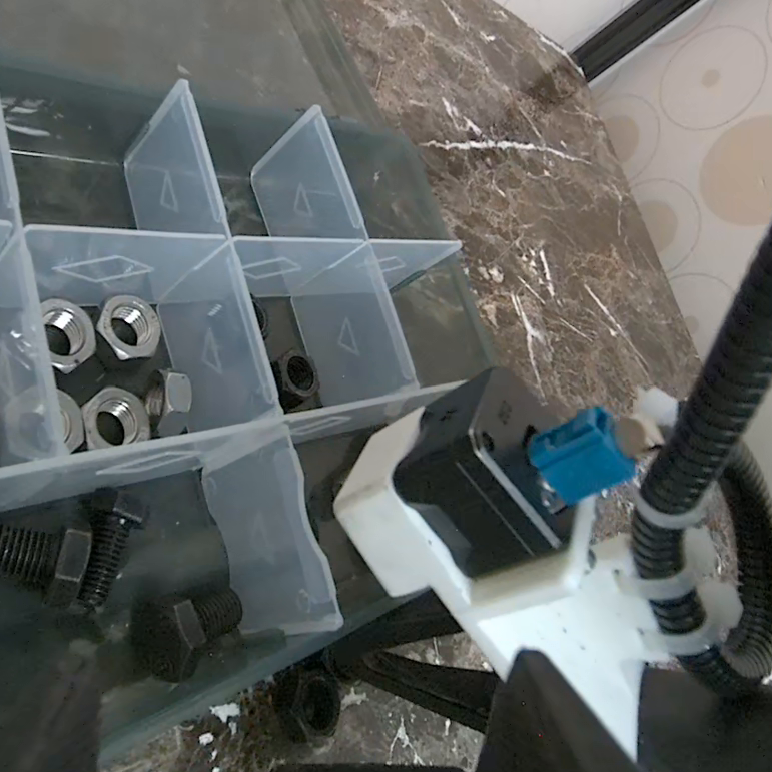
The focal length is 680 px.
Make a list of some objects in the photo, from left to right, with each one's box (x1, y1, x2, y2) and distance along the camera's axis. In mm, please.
1. silver hex nut: [40, 299, 96, 374]; 231 mm
2. black nut: [44, 528, 93, 608]; 200 mm
3. black bolt: [79, 489, 147, 609]; 216 mm
4. silver hex nut: [97, 295, 162, 362]; 249 mm
5. black bolt: [129, 588, 242, 682]; 208 mm
6. silver hex nut: [146, 368, 193, 437]; 243 mm
7. black nut: [272, 350, 318, 412]; 288 mm

